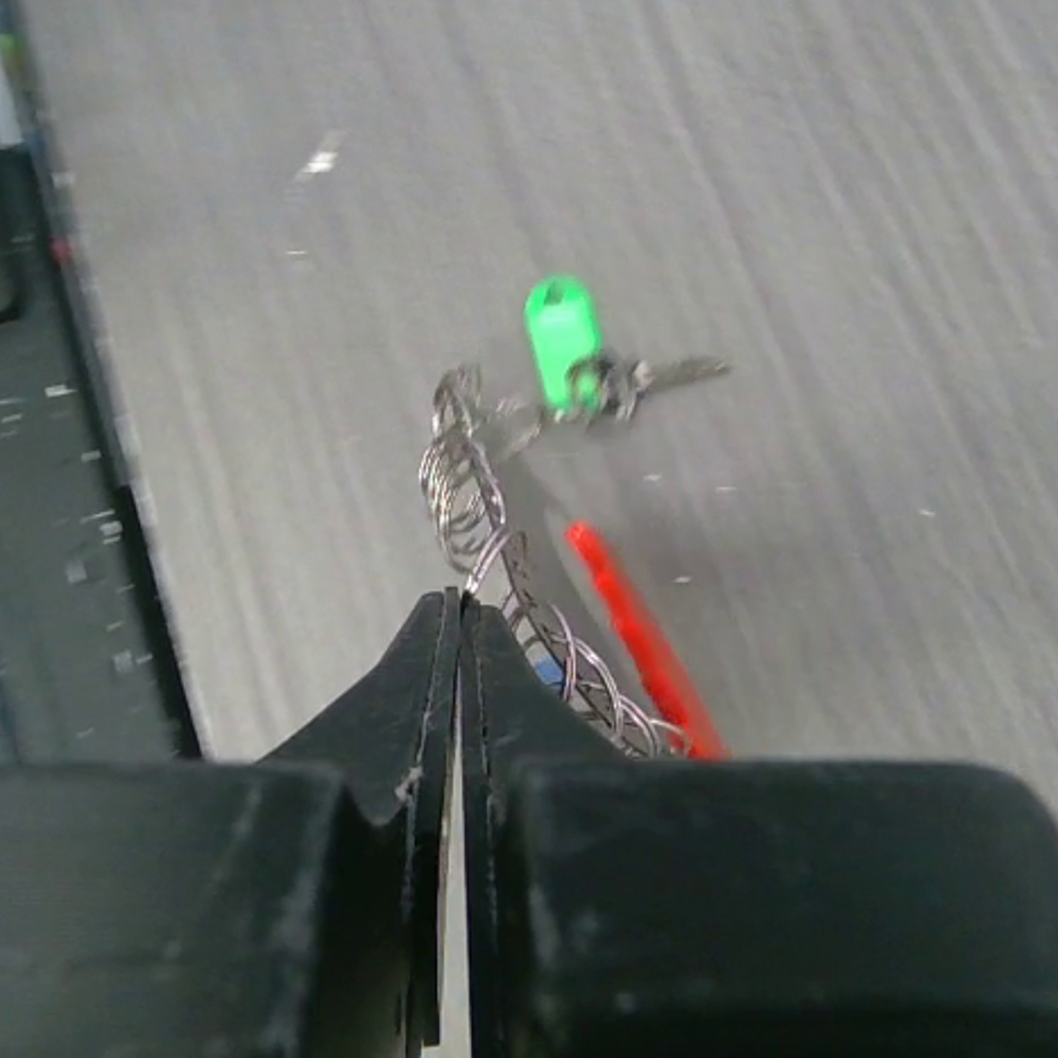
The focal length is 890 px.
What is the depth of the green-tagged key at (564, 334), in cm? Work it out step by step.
Physical span ≈ 4.6 cm
Edges: (550, 277), (583, 407)
Apparent span = sqrt((583 - 550)^2 + (407 - 277)^2) = 134 px
Distance = focal length * physical span / apparent span = 890 * 4.6 / 134 = 30.6 cm
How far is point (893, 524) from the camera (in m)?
0.275
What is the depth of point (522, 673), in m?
0.107
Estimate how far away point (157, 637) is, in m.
0.314
